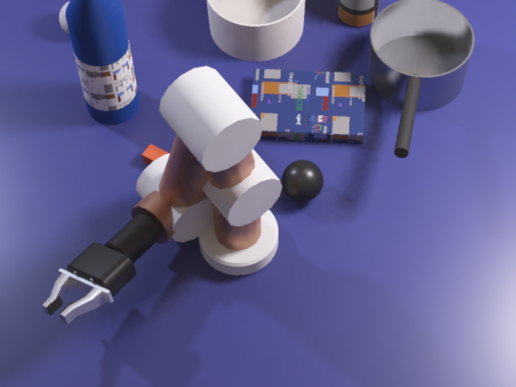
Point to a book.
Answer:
(310,106)

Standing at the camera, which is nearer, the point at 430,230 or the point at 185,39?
the point at 430,230

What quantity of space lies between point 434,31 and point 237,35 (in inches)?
13.52

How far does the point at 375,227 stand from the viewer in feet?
5.93

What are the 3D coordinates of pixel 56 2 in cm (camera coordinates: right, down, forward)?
(-36.1, -34.2, 207.3)

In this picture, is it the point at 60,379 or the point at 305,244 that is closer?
the point at 60,379

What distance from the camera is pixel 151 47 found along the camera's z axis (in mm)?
2012

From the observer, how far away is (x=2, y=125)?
1928 millimetres

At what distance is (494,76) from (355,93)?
247 millimetres

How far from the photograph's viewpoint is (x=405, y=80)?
6.113 ft

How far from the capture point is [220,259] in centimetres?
174.3

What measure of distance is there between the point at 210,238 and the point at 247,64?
371 millimetres

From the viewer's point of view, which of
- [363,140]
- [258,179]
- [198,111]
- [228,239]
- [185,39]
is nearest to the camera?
[198,111]

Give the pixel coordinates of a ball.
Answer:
(302,181)

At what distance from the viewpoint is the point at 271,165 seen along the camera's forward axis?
73.83 inches

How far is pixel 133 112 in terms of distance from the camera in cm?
192.8

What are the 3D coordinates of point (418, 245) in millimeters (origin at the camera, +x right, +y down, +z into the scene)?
(248, 81, 1790)

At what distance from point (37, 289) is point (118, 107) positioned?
0.33m

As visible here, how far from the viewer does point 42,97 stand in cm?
195.8
